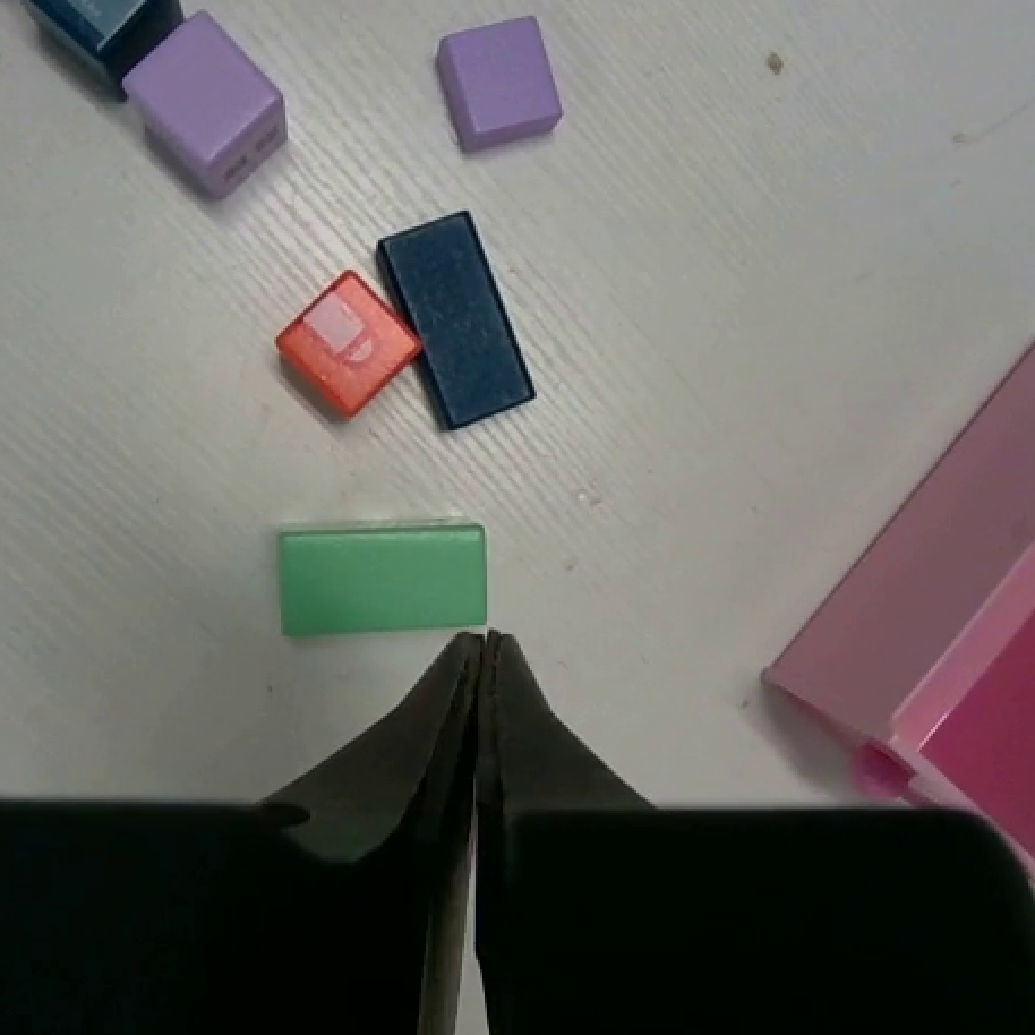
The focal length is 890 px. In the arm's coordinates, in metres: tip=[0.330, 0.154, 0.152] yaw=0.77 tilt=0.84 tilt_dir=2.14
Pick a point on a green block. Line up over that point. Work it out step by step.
Green block: pixel (388, 576)
Spot straight below the gripper: (417, 587)
Offset right in the picture ~ -0.008 m
Offset up in the picture ~ 0.003 m
Picture right, in the arm's axes = (cos(yaw), sin(yaw)) = (cos(0.77), sin(0.77)) = (0.718, 0.696)
Picture up, in the arm's axes = (-sin(yaw), cos(yaw)) = (-0.696, 0.718)
Move = offset right * picture right + offset up * picture up = -0.008 * (0.718, 0.696) + 0.003 * (-0.696, 0.718) = (-0.008, -0.003) m
Goal = tip + move = (0.330, 0.154) + (-0.008, -0.003) = (0.322, 0.151) m
Length of the move = sqrt((-0.008)**2 + (-0.003)**2) = 0.009 m
Lined up to begin with (within 0.02 m)? 0.009 < 0.02, so yes
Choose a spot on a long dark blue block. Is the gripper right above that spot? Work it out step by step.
Long dark blue block: pixel (433, 266)
Spot straight below the gripper: (417, 587)
Offset right in the picture ~ 0.006 m
Offset up in the picture ~ 0.094 m
Picture right, in the arm's axes = (cos(yaw), sin(yaw)) = (cos(0.77), sin(0.77)) = (0.718, 0.696)
Picture up, in the arm's axes = (-sin(yaw), cos(yaw)) = (-0.696, 0.718)
Move = offset right * picture right + offset up * picture up = 0.006 * (0.718, 0.696) + 0.094 * (-0.696, 0.718) = (-0.061, 0.072) m
Goal = tip + move = (0.330, 0.154) + (-0.061, 0.072) = (0.269, 0.226) m
Length of the move = sqrt((-0.061)**2 + 0.072**2) = 0.094 m
Lined up (within 0.02 m)? 0.094 >= 0.02, so no
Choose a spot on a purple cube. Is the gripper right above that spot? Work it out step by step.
Purple cube: pixel (207, 100)
Spot straight below the gripper: (417, 587)
Offset right in the picture ~ -0.055 m
Offset up in the picture ~ 0.129 m
Picture right, in the arm's axes = (cos(yaw), sin(yaw)) = (cos(0.77), sin(0.77)) = (0.718, 0.696)
Picture up, in the arm's axes = (-sin(yaw), cos(yaw)) = (-0.696, 0.718)
Move = offset right * picture right + offset up * picture up = -0.055 * (0.718, 0.696) + 0.129 * (-0.696, 0.718) = (-0.129, 0.054) m
Goal = tip + move = (0.330, 0.154) + (-0.129, 0.054) = (0.201, 0.208) m
Length of the move = sqrt((-0.129)**2 + 0.054**2) = 0.140 m
Lined up (within 0.02 m)? 0.140 >= 0.02, so no
